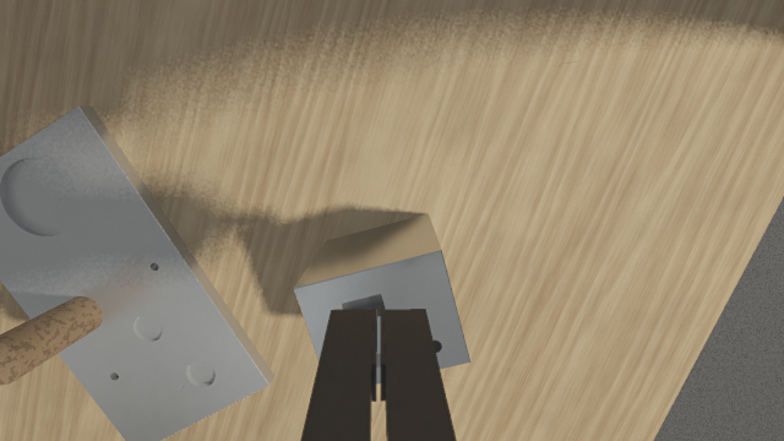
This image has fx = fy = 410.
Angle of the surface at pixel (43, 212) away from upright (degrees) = 90
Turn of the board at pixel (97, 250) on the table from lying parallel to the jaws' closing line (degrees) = 60
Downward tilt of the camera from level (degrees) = 78
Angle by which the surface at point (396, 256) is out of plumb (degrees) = 1
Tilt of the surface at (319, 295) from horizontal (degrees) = 0
